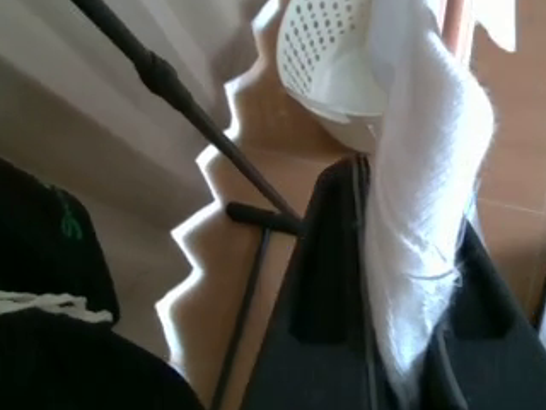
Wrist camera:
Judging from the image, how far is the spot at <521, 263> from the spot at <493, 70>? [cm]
48.3 centimeters.
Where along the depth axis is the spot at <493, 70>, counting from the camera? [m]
1.310 meters.
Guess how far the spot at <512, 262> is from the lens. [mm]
1179 millimeters.
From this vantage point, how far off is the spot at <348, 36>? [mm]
1341 millimeters.
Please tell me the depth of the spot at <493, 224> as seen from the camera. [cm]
121.3 centimeters.
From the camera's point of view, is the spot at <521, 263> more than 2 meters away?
Nope.
